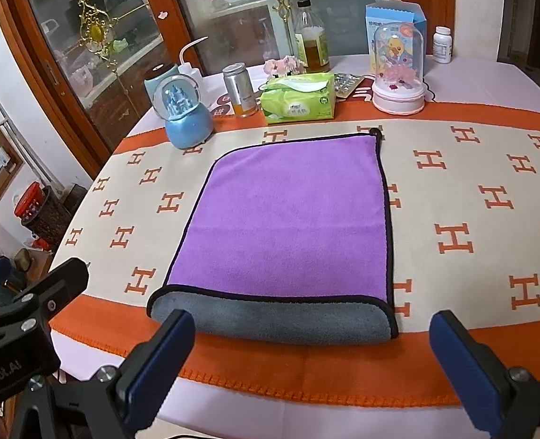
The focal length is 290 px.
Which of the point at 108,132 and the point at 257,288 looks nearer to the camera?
the point at 257,288

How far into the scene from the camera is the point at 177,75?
19.38 inches

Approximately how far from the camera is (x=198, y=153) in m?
0.56

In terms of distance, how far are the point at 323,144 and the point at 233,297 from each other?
28.2cm

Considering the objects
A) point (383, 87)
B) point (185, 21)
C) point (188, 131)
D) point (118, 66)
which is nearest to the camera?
point (383, 87)

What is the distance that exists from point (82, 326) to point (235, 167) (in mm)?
375

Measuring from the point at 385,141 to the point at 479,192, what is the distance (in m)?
0.18

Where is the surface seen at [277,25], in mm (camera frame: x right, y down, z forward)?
(2, -578, 725)

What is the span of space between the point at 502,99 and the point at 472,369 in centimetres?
67.0

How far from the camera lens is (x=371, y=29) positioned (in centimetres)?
52.0

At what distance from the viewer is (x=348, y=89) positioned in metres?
0.57

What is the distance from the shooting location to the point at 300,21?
56.5cm

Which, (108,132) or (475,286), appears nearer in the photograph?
(475,286)

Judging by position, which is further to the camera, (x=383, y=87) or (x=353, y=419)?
(x=383, y=87)

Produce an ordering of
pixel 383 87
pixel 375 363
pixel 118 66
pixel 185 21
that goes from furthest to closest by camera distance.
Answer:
pixel 118 66
pixel 185 21
pixel 383 87
pixel 375 363

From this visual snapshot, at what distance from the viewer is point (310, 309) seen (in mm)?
291

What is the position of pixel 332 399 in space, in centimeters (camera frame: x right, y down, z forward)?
(5.5, 17.6, 23.9)

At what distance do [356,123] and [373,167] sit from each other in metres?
0.13

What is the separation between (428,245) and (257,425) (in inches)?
11.18

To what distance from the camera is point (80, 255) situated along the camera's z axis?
0.48 m

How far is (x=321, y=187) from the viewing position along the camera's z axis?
40.4cm

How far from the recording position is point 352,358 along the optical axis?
258 mm

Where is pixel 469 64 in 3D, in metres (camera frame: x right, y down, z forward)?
(0.527, -0.438, 0.568)
